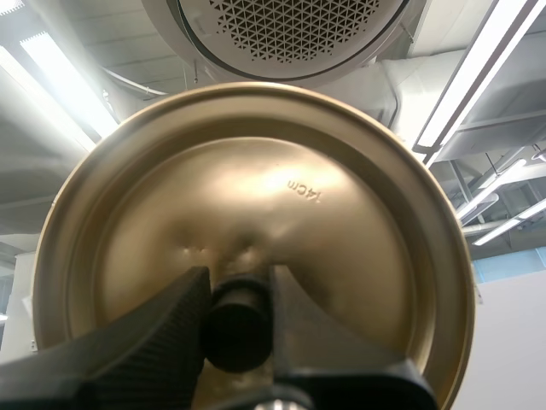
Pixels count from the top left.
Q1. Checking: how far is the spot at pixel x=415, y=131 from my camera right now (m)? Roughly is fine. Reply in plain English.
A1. The spot at pixel x=415, y=131 lies at roughly 2.22 m from the camera.

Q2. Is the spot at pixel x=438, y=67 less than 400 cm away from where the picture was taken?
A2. yes

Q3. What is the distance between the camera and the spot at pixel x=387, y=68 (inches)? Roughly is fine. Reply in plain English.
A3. Measured from the camera, the spot at pixel x=387, y=68 is 80 in away.

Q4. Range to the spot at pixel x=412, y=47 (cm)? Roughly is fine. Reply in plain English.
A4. The spot at pixel x=412, y=47 is at a depth of 204 cm.

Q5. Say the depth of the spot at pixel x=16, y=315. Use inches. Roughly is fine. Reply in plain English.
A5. In camera coordinates, the spot at pixel x=16, y=315 has a depth of 144 in.

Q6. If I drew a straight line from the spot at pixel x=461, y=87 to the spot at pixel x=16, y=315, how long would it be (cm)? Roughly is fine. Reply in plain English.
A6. In the real scene, the spot at pixel x=461, y=87 and the spot at pixel x=16, y=315 are separated by 469 cm, point to point.

